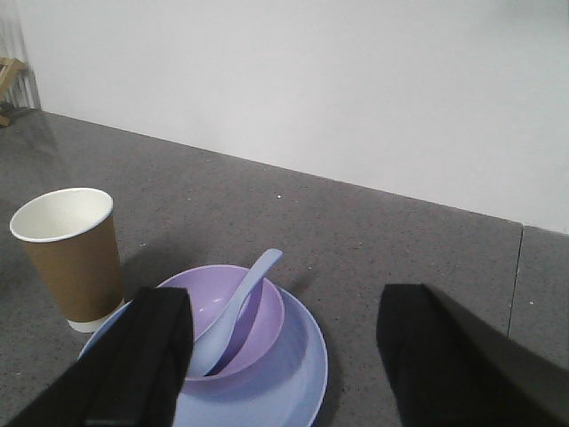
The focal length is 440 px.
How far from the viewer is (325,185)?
2.333 ft

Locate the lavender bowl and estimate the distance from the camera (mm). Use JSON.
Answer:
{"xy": [263, 307], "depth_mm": 445}

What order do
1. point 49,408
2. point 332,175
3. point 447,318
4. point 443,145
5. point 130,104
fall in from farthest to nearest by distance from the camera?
point 130,104 > point 332,175 > point 443,145 > point 447,318 > point 49,408

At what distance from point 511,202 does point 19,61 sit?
990 mm

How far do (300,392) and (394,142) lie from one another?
0.389 metres

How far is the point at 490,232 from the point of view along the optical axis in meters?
0.598

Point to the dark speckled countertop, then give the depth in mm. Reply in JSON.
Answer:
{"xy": [399, 240], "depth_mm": 585}

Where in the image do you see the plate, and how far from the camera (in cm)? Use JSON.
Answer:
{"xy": [307, 361], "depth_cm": 41.3}

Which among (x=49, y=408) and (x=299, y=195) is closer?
(x=49, y=408)

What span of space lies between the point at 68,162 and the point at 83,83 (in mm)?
203

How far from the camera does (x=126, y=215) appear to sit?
25.47 inches

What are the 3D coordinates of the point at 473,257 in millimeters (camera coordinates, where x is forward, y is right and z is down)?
(556, 236, 74)

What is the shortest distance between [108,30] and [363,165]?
1.714 ft

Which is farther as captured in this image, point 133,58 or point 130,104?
point 130,104

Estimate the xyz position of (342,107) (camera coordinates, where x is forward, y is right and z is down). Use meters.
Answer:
(0.656, 0.086, -0.137)

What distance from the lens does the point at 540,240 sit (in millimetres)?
583

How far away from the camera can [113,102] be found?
891 mm

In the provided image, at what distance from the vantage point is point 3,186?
0.724 metres

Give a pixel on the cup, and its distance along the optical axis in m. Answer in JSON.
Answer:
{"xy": [70, 254], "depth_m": 0.399}

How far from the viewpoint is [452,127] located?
1.957 ft

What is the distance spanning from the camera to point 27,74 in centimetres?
97.4

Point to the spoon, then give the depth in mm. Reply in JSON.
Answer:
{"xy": [235, 307], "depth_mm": 428}
